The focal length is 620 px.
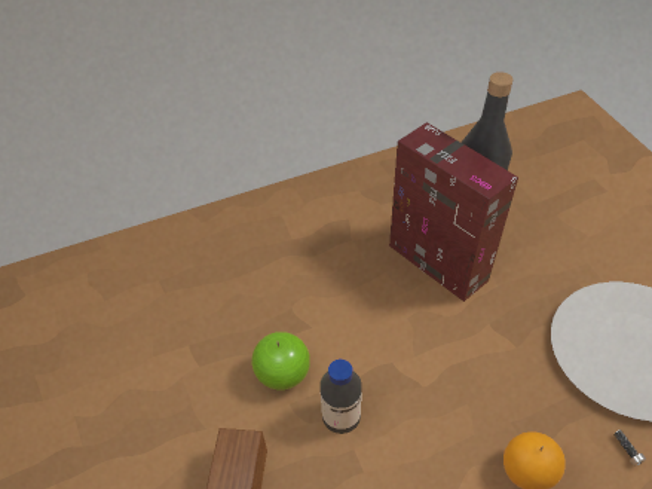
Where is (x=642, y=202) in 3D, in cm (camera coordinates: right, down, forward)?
(55.6, -6.8, 110.8)

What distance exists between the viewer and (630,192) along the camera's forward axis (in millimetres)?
1127

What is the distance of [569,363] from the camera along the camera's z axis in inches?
34.54

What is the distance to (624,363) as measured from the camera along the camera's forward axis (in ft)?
2.901

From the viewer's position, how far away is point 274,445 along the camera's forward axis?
818mm

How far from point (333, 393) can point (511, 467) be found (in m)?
0.238

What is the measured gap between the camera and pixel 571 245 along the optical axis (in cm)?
104.5

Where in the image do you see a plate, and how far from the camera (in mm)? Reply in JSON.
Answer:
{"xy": [637, 351], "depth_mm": 897}

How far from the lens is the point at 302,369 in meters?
0.839

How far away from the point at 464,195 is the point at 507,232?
0.854 ft

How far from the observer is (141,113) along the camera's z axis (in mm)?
2543

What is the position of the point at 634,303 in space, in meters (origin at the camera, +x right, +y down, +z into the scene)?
(0.475, 0.094, 0.950)

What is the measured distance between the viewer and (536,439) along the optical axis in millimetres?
744

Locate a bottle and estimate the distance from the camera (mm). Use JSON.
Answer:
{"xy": [340, 397], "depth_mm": 760}
